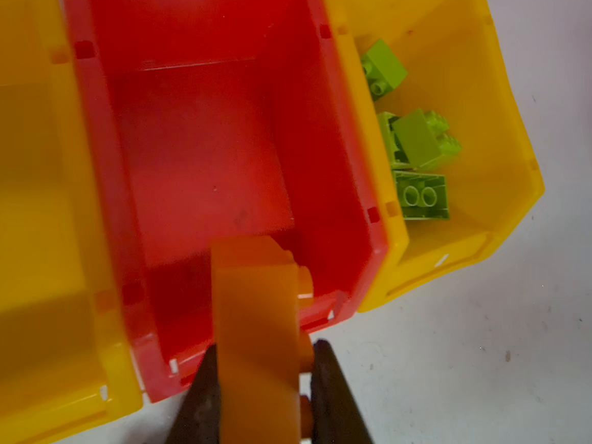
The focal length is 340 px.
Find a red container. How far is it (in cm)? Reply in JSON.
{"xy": [224, 140], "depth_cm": 22.7}
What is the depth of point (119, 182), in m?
0.133
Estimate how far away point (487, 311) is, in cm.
28.0
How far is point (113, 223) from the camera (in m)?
0.130
